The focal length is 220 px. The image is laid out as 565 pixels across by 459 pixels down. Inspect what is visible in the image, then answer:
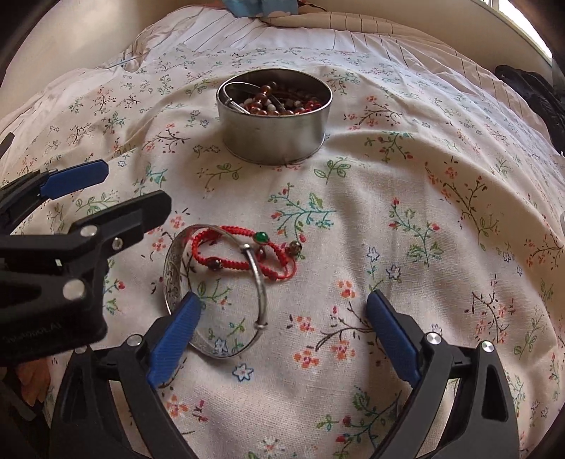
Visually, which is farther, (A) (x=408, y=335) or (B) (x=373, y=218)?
(B) (x=373, y=218)

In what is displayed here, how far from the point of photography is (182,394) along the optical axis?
0.231 ft

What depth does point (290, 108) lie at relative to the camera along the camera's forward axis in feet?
0.608

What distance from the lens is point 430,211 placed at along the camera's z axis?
0.124 m

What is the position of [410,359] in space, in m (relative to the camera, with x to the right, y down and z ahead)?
(0.047, 0.045, 0.061)

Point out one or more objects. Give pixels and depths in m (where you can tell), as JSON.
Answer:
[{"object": "silver bangle", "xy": [215, 297]}, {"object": "floral bedspread", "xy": [424, 247], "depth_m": 0.115}, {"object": "round metal tin", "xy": [275, 131], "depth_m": 0.142}, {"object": "green bead", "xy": [261, 237], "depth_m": 0.128}]

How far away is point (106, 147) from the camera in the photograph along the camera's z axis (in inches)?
8.45

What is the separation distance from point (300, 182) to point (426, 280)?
10.8 cm

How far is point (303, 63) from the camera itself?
0.897ft

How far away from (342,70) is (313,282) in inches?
10.21

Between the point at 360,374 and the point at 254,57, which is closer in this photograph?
the point at 360,374

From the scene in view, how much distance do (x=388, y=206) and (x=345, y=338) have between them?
0.299 feet

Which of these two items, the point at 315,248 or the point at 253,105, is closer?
the point at 315,248

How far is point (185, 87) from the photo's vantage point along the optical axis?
0.708 feet

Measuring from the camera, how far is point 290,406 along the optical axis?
2.80 inches

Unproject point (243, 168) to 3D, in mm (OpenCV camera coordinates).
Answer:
(-32, -55, 166)

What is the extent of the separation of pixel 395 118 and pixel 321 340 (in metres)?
0.195

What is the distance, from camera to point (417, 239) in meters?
0.117
